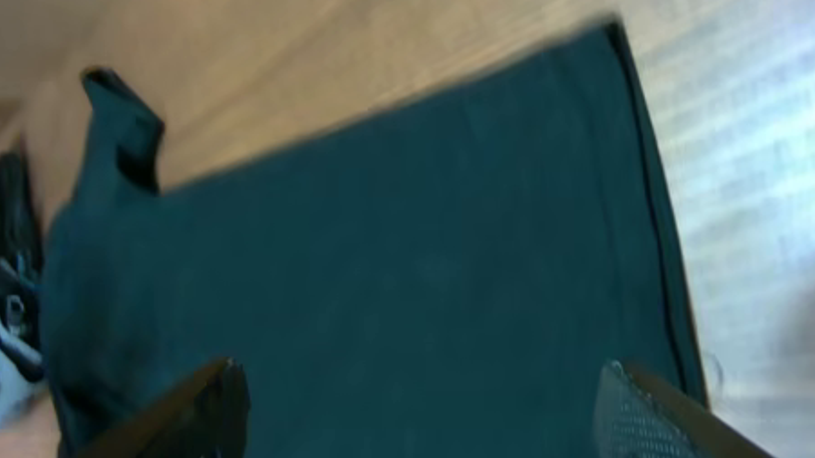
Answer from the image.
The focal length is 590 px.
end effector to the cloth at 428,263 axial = 0.172 meters
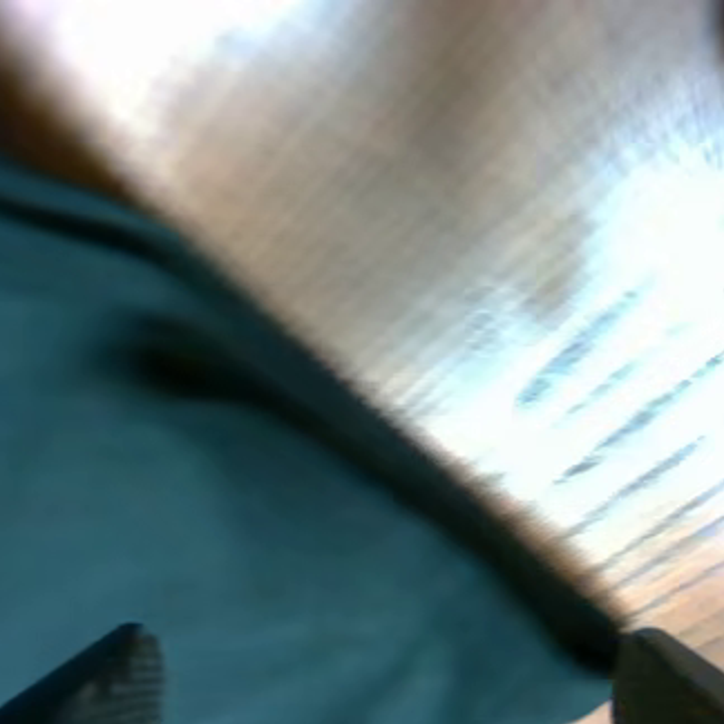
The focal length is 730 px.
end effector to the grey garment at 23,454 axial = 0.050 meters
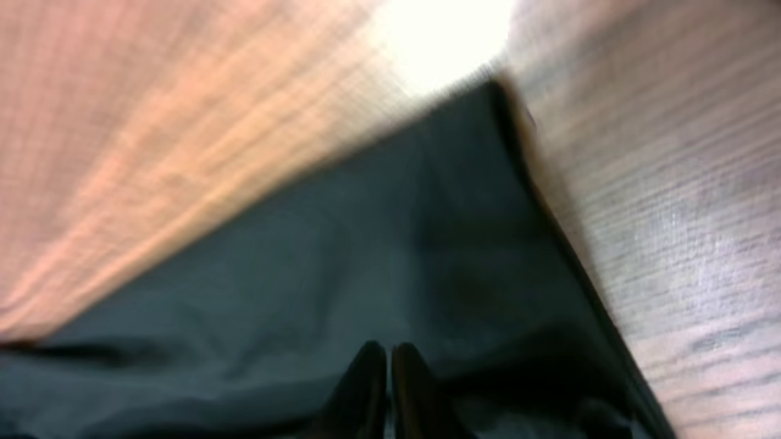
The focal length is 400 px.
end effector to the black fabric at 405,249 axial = 0.050 meters
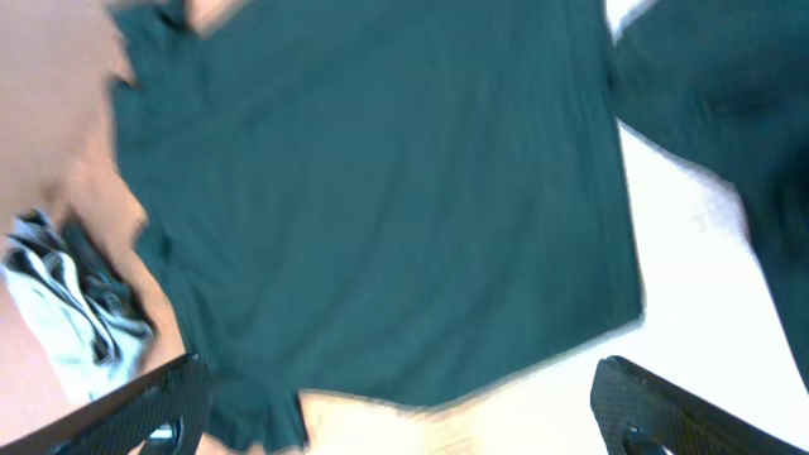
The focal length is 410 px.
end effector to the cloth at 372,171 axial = 0.289 meters
